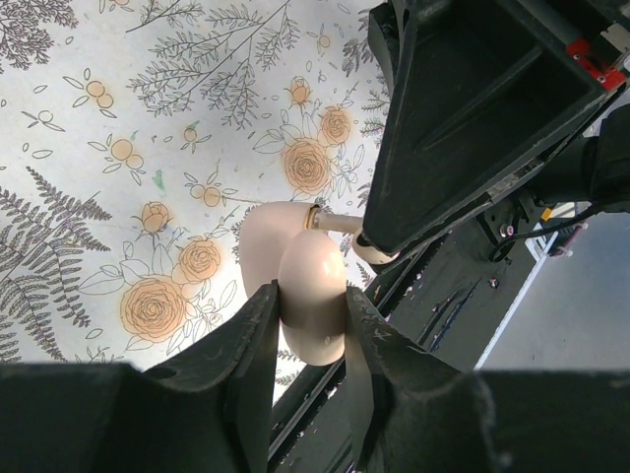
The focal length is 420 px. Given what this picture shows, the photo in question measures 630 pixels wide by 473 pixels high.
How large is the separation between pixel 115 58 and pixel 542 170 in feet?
1.268

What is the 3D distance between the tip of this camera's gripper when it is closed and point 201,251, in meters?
0.150

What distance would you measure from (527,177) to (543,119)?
4.0 cm

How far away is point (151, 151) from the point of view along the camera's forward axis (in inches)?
10.33

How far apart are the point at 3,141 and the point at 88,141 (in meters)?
0.040

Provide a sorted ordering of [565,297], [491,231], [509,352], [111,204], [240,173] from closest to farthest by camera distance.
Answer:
[111,204] < [240,173] < [491,231] < [509,352] < [565,297]

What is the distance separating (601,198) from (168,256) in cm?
37.4

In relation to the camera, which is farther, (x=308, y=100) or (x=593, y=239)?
(x=593, y=239)

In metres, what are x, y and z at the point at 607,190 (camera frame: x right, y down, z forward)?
(0.258, -0.040, 0.369)

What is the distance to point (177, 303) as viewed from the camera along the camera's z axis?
0.890 feet

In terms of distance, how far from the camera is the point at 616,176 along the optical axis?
349 millimetres

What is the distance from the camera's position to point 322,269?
131 mm

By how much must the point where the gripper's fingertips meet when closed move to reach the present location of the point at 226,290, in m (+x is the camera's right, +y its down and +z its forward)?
(-0.058, 0.016, 0.139)

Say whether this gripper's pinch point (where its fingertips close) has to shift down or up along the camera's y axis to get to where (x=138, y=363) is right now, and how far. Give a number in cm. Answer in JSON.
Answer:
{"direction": "down", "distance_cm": 5.8}

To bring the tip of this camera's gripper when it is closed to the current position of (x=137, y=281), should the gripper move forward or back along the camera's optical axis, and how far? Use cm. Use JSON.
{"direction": "forward", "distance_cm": 11.0}

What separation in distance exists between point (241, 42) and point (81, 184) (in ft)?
0.466

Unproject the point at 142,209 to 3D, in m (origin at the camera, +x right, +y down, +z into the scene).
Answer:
(-0.106, -0.017, 0.260)

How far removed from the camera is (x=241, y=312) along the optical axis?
113 millimetres

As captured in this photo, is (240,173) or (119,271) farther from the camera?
(240,173)

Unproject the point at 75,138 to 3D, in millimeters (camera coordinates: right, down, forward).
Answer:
(-137, -56, 241)

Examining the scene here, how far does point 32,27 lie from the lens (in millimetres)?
231

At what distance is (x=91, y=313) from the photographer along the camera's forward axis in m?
0.246

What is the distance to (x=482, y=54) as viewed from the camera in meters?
0.144

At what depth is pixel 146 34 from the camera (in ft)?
0.855

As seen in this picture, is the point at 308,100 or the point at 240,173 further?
the point at 308,100

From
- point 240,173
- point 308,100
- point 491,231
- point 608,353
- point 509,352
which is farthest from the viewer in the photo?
point 608,353

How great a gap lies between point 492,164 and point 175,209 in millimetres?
199
